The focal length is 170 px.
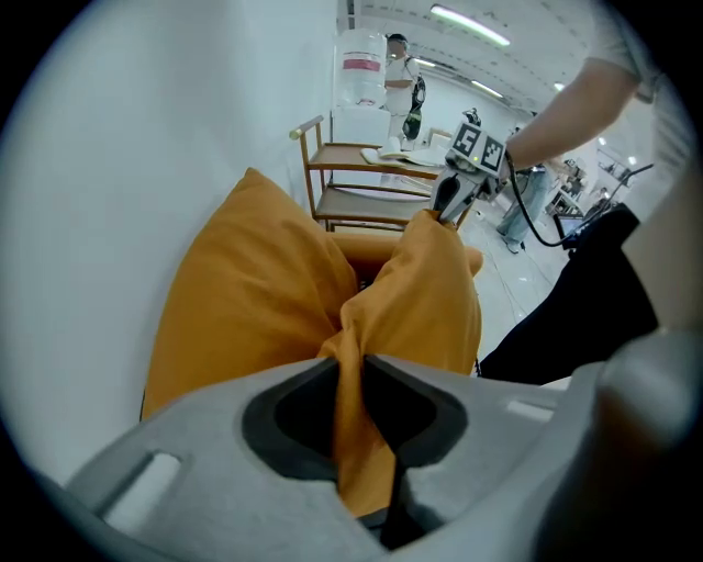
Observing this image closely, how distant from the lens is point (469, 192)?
0.25 meters

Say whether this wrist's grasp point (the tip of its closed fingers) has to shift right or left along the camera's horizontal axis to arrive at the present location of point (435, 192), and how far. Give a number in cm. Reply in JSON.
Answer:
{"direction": "right", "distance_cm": 18.0}

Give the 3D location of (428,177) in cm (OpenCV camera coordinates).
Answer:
(30.0, -38.4, 52.6)

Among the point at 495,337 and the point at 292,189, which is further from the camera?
the point at 495,337

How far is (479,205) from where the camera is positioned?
1826mm

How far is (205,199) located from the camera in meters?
0.21

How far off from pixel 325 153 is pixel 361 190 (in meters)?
0.32

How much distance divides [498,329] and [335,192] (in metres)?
1.47

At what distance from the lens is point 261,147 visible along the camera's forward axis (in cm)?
34.4

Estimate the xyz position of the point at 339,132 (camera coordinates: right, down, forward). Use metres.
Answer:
(-0.051, -0.881, 0.794)

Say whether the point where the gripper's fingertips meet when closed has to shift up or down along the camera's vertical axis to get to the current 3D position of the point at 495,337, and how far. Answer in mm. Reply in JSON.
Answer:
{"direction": "down", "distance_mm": 368}

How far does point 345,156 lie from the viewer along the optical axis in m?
0.58

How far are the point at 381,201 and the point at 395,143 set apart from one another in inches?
13.18

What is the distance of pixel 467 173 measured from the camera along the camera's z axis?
0.25 m

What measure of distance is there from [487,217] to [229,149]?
252.8 cm

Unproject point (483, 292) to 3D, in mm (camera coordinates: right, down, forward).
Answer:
(1095, 103, 1124)

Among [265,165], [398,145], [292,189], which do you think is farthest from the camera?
[292,189]

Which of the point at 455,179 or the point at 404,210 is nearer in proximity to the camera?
the point at 455,179

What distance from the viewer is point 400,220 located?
719mm

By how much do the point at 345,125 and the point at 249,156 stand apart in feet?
2.60

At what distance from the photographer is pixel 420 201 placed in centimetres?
84.6

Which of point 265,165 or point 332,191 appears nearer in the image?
point 265,165

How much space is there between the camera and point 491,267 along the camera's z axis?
1.26 metres

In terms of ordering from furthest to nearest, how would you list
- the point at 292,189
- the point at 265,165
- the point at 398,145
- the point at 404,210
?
the point at 404,210
the point at 292,189
the point at 398,145
the point at 265,165

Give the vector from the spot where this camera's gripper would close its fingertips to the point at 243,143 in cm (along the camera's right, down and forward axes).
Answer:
(-24.3, -35.9, 16.0)

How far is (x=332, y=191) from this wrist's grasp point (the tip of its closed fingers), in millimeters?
909

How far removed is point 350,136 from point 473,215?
1745 mm
